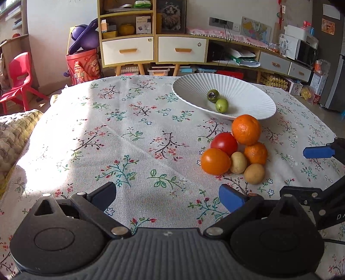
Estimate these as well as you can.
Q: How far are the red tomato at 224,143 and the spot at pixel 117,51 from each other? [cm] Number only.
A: 107.0
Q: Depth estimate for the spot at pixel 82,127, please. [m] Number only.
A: 0.246
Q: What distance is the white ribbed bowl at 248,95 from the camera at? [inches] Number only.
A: 12.5
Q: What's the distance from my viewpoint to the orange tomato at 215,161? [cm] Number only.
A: 17.9
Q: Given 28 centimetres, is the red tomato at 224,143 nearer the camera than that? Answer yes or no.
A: yes
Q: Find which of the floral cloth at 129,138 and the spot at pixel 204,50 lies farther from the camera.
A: spot at pixel 204,50
